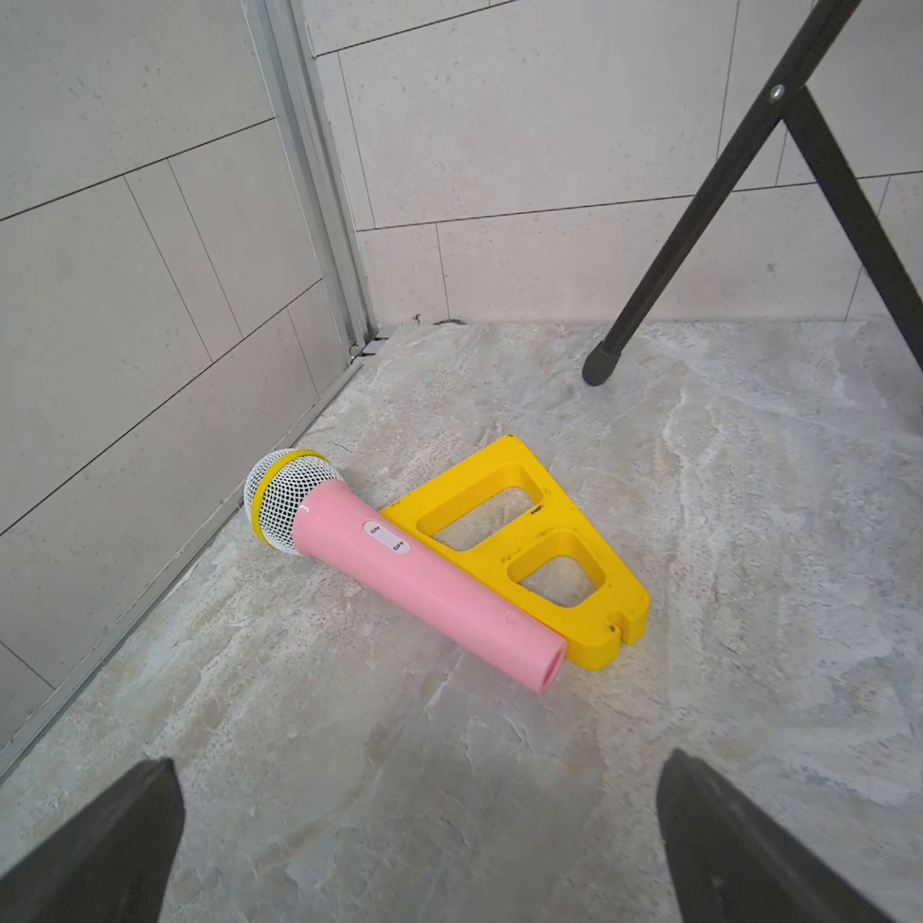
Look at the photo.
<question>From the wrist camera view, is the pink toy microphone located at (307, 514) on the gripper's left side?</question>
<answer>Yes.</answer>
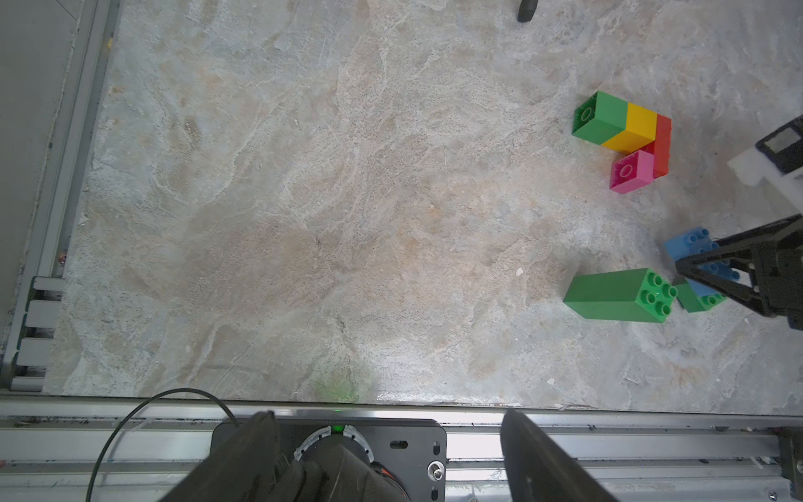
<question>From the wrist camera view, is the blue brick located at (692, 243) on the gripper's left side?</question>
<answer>No.</answer>
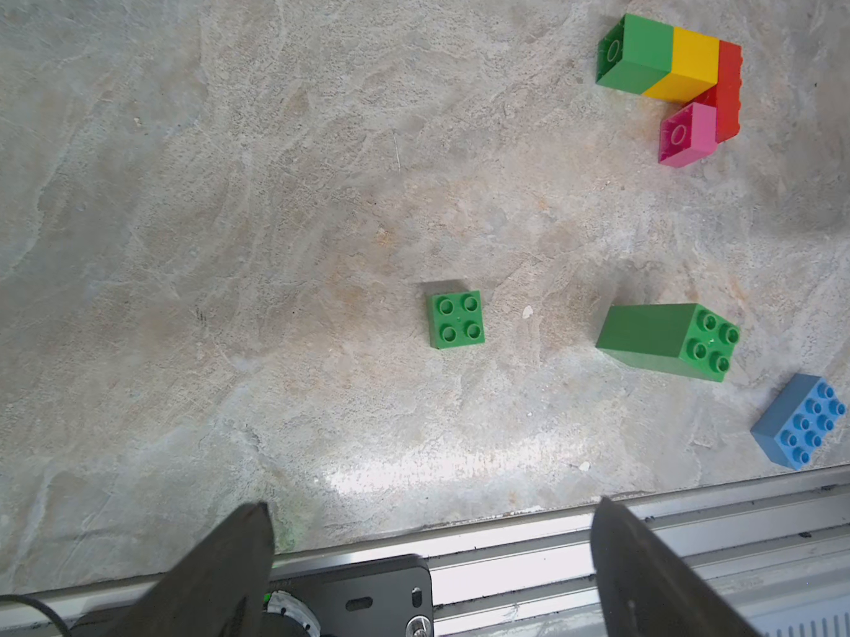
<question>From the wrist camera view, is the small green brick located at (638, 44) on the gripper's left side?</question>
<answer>No.</answer>
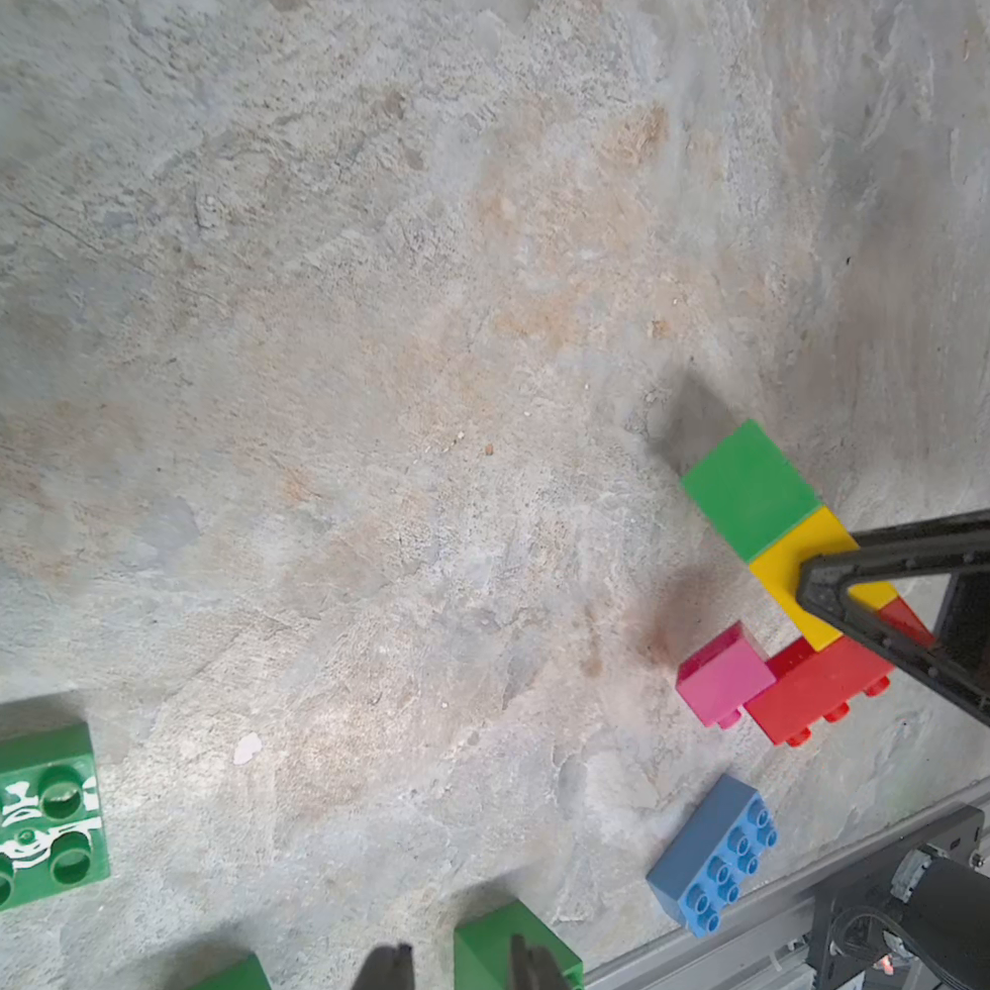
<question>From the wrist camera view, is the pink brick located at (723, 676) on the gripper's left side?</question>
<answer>No.</answer>
